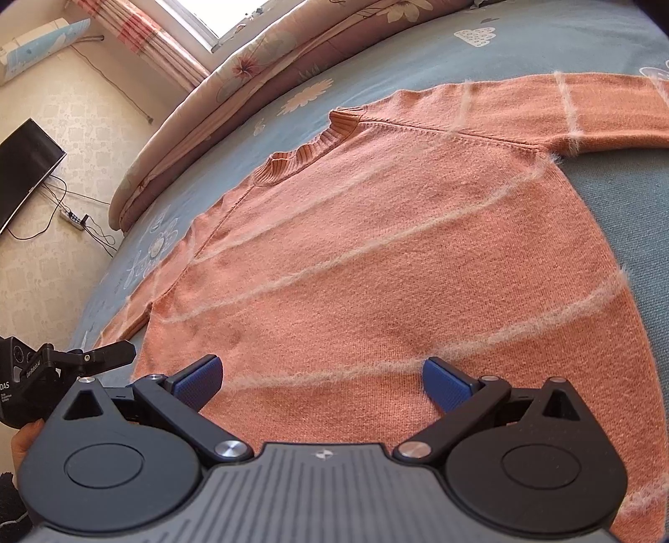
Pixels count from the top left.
[request] If you measured from the camera, would point (463, 223) or point (261, 136) be closer?
[reply] point (463, 223)
[request] Point (71, 170) — depth in mm?
[reply] ~1446 mm
[request] Based on this photo, what's the distance between point (261, 136) and point (463, 223) in mm?
[reply] ~546 mm
